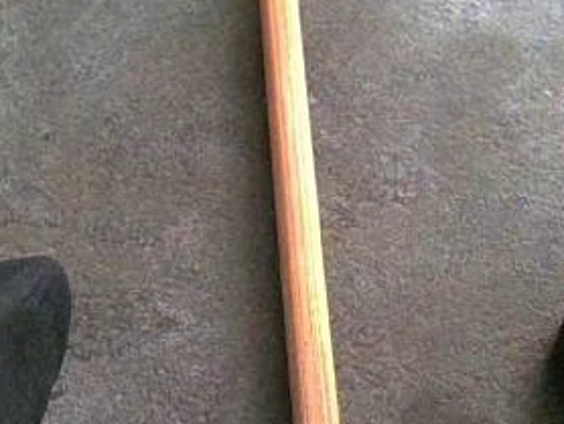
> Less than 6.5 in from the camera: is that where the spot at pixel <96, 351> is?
yes
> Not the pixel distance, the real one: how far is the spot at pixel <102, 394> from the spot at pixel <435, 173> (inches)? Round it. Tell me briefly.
Close to 2 in.
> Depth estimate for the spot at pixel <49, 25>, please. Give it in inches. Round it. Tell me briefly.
Close to 5 in.
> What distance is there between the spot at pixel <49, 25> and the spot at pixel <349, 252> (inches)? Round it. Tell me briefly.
2 in
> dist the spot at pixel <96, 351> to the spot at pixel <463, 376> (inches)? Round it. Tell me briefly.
~2 in
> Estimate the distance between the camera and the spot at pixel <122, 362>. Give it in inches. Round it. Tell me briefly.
4 in, roughly.
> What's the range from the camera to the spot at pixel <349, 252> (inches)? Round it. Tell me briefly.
About 4 in.
